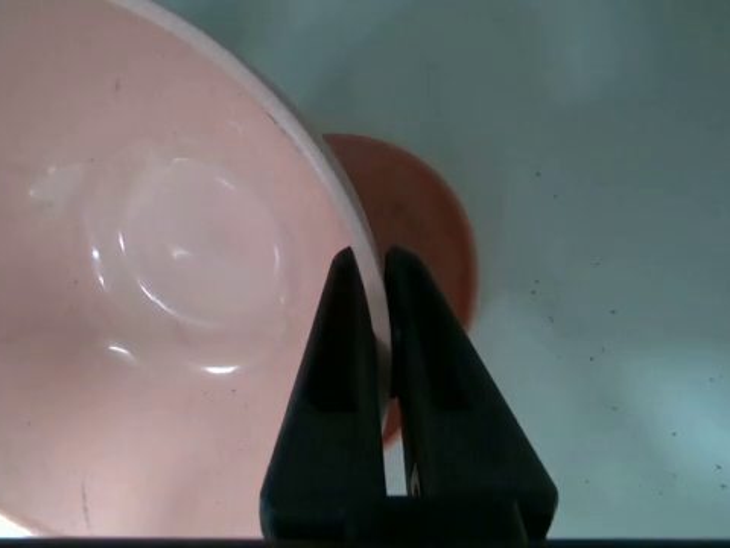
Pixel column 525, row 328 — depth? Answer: 0.21 meters
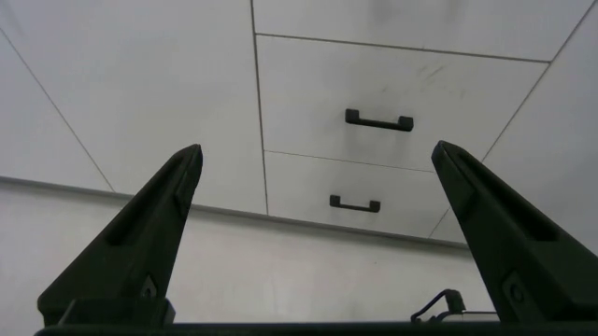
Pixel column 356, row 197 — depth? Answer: 0.60 meters
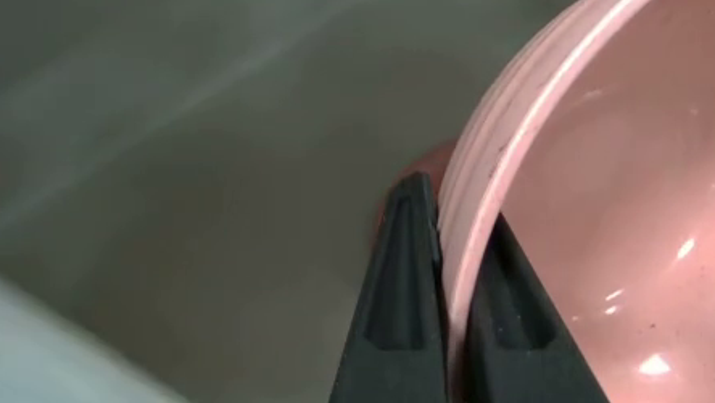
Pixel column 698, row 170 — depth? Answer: 0.15 meters
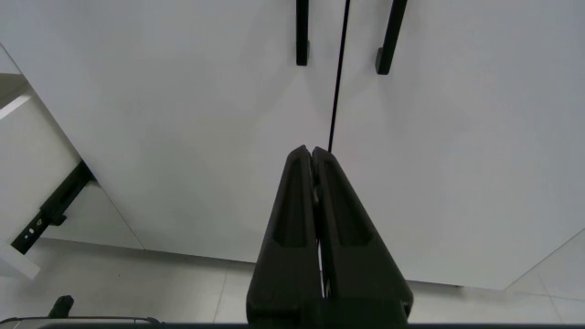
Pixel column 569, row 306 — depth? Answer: 0.68 meters
